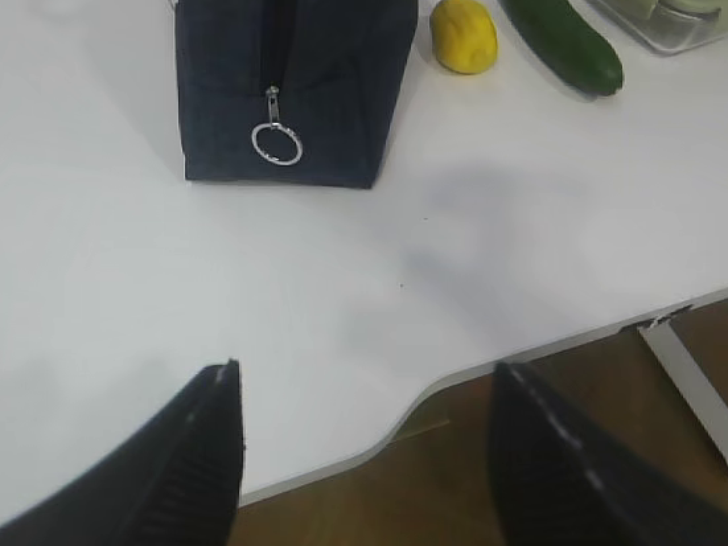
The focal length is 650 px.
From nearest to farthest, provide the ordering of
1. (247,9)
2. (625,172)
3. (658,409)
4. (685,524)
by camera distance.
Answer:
(685,524) < (247,9) < (625,172) < (658,409)

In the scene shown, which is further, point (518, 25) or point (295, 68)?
point (518, 25)

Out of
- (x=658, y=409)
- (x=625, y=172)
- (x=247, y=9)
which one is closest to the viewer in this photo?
(x=247, y=9)

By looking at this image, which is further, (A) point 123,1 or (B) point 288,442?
(A) point 123,1

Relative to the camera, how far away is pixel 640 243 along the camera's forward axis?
17.38 inches

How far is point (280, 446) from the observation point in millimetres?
352

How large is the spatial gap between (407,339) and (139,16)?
381 mm

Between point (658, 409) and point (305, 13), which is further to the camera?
point (658, 409)

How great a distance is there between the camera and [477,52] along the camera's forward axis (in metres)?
0.512

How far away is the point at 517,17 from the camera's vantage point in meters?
0.550

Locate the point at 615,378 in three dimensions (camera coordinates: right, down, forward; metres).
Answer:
(0.468, 0.196, 1.239)

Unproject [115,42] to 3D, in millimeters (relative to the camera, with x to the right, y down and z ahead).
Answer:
(-208, -192, 535)

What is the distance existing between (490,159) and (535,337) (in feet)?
0.488

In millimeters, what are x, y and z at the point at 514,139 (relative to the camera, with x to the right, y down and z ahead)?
(115, -102, 492)

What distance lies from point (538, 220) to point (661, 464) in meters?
0.884

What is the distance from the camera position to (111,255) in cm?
41.5

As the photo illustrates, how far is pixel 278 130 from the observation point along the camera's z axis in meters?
0.393

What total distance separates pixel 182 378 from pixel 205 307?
4.7cm

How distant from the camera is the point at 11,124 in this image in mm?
475

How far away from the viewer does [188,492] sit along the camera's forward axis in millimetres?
90

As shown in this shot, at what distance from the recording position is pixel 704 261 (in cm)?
43.6

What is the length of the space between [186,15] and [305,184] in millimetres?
145

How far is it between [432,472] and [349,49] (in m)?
0.913
